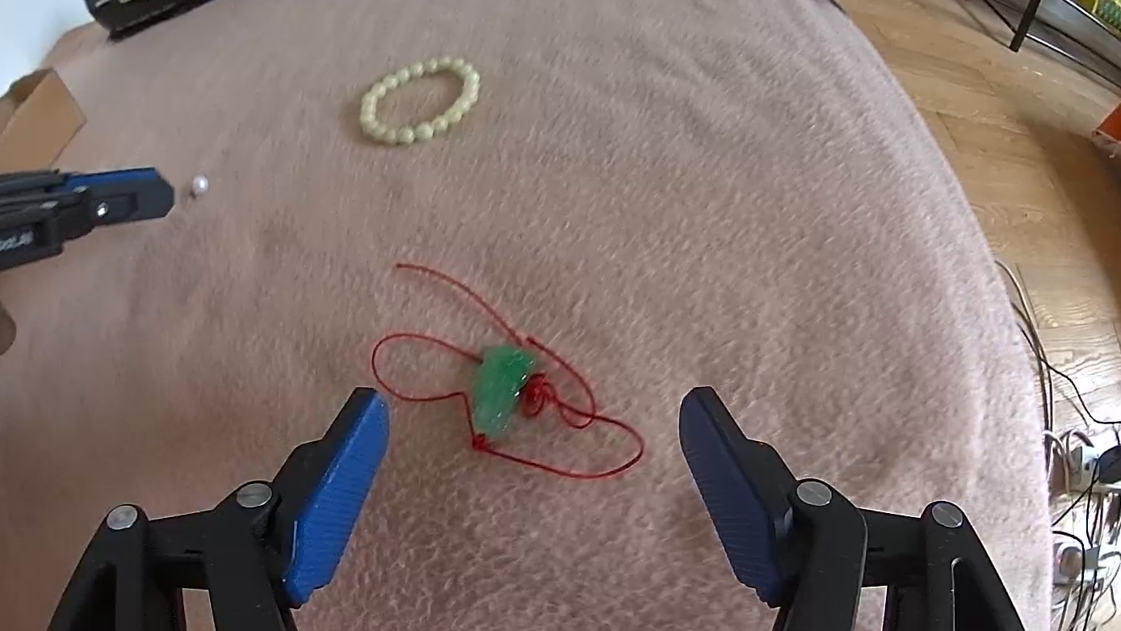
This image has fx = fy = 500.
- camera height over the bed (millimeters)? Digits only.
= 141
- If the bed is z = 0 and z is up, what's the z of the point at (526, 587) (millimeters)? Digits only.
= 0
